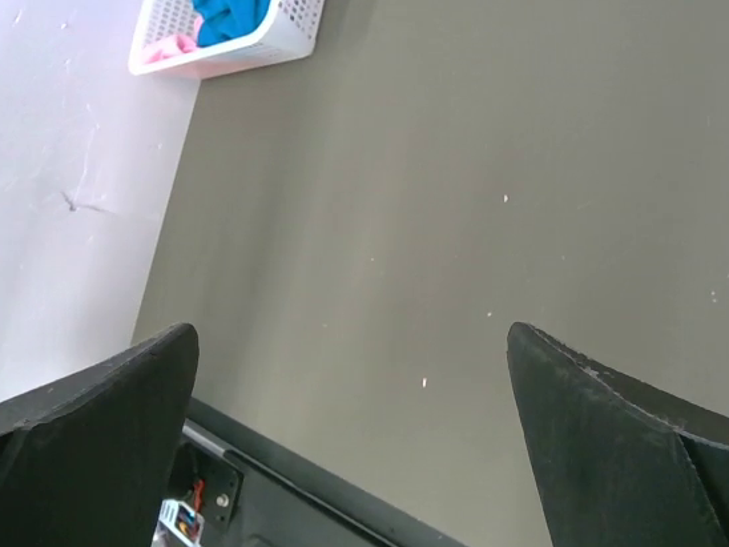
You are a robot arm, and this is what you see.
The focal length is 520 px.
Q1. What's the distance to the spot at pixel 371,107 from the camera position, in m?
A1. 0.606 m.

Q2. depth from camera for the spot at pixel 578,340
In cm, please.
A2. 41.6 cm.

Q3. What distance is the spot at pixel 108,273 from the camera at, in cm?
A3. 87.1 cm.

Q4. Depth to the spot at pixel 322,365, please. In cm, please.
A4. 57.7 cm.

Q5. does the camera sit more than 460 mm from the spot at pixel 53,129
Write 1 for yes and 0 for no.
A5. 1

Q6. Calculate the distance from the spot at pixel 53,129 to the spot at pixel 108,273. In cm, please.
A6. 24.1 cm.

